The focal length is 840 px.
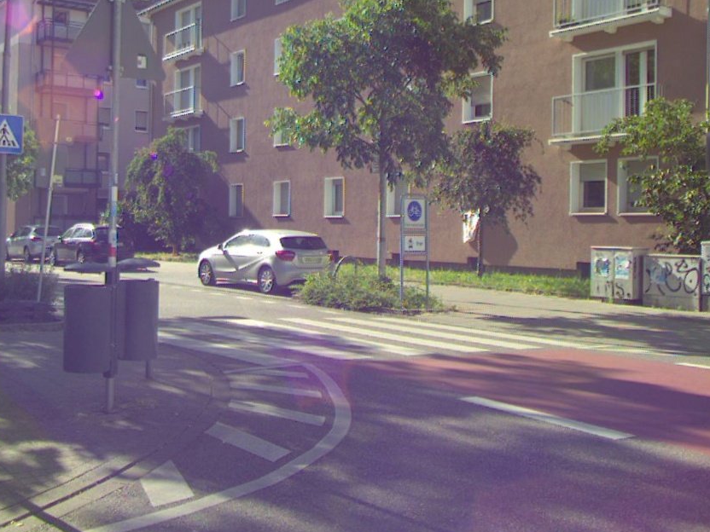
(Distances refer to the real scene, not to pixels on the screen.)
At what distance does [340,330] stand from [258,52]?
24991mm

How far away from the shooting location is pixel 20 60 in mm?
47863

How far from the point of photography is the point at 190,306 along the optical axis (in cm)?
1395

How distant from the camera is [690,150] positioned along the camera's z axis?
17.3 meters

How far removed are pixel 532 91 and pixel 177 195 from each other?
15.7 metres

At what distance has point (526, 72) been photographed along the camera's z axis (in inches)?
971

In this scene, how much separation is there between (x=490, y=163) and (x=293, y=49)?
7489mm

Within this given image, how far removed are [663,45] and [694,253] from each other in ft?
21.6

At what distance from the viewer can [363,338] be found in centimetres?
1077

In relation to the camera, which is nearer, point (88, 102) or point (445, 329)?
point (445, 329)

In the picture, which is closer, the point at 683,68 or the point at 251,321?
the point at 251,321

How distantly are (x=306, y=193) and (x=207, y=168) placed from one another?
24.1 ft

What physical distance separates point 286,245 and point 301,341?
9054mm

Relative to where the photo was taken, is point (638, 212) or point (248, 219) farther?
point (248, 219)

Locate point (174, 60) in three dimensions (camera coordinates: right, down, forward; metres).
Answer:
(-8.77, -9.60, 39.61)

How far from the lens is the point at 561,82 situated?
78.2 feet

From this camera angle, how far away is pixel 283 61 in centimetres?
1651

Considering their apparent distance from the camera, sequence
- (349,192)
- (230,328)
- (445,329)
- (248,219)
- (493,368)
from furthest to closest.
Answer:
(248,219) → (349,192) → (445,329) → (230,328) → (493,368)

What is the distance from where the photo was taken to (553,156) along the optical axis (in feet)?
78.9

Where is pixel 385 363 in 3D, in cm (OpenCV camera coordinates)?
(27, 94, 874)

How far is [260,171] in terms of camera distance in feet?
113

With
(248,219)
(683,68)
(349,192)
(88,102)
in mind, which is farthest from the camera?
(88,102)

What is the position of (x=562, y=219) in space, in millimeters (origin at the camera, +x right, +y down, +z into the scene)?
(5492, -1248, 23965)
